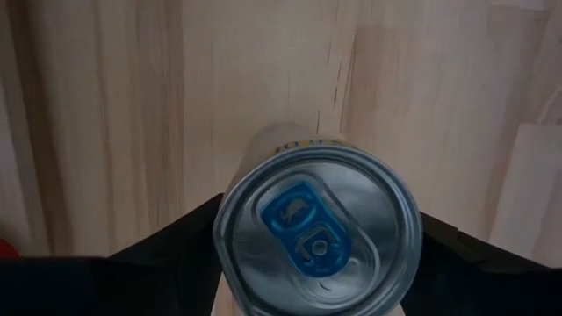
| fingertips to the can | 34 mm |
